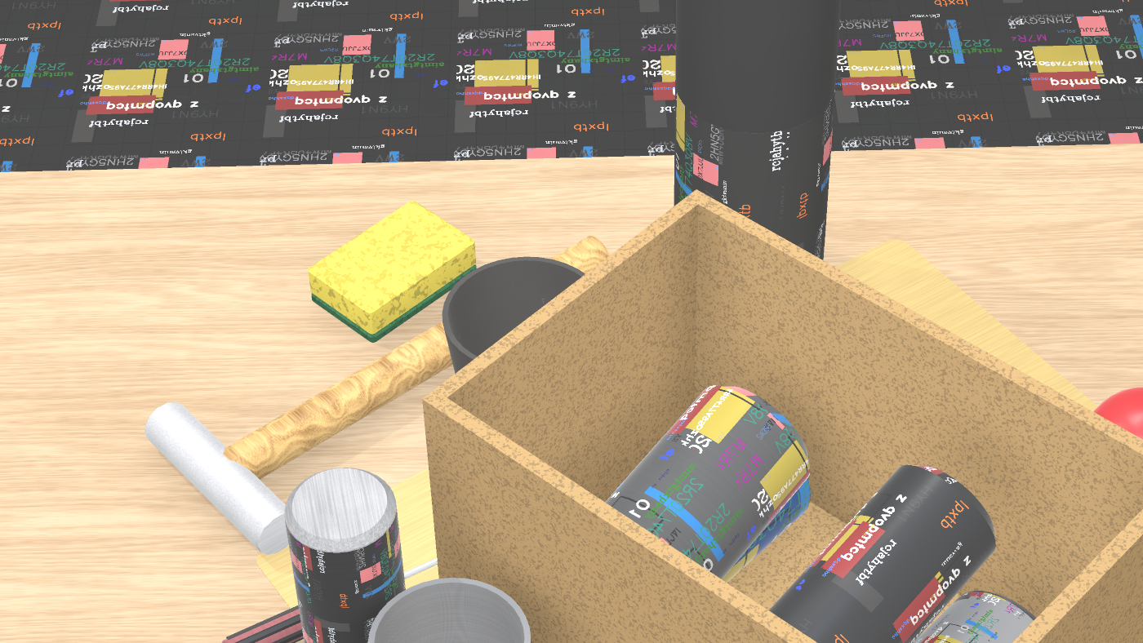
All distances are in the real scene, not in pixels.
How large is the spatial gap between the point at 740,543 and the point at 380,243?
374 millimetres

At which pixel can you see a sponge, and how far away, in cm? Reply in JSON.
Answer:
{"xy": [392, 271], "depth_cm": 141.4}

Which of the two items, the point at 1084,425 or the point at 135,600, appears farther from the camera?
the point at 135,600

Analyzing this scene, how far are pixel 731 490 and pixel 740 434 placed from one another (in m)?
0.028

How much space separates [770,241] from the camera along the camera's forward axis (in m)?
1.212

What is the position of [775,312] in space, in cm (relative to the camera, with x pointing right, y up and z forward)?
(10.5, 0.4, 123.8)

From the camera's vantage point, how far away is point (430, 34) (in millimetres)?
3027

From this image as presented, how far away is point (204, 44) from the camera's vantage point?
302.3 cm

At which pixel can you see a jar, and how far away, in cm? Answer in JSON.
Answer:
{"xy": [716, 477], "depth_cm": 114.2}

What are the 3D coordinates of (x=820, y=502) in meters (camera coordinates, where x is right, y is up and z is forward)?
(0.134, -0.098, 1.302)

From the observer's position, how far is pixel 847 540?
1.136 m

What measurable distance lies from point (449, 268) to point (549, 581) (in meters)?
0.326

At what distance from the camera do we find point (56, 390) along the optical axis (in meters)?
1.387

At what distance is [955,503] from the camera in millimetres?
1134

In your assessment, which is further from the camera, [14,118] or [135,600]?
[14,118]

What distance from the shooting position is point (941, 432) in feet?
3.924

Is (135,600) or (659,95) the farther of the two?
(659,95)

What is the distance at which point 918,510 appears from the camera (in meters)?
1.132

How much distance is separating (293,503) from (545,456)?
0.153 metres
